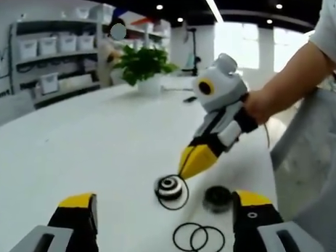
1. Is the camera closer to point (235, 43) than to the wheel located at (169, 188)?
No
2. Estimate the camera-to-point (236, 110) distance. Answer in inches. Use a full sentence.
Point (236, 110) appears at a camera distance of 7.9 inches.
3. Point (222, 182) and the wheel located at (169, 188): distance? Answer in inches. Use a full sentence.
From point (222, 182) to the wheel located at (169, 188) it is 3.8 inches.
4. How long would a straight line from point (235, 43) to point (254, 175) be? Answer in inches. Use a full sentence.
Going straight from point (235, 43) to point (254, 175) covers 207.8 inches.
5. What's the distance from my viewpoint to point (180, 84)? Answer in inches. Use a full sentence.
Point (180, 84) has a depth from the camera of 49.2 inches.
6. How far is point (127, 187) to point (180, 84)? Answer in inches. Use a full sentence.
In the real scene, point (127, 187) and point (180, 84) are separated by 44.1 inches, point to point.
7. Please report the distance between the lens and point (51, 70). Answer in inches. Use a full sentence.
From where the picture was taken, point (51, 70) is about 76.8 inches away.
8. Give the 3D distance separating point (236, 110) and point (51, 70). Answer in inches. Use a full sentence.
The 3D distance between point (236, 110) and point (51, 70) comes to 112.3 inches.
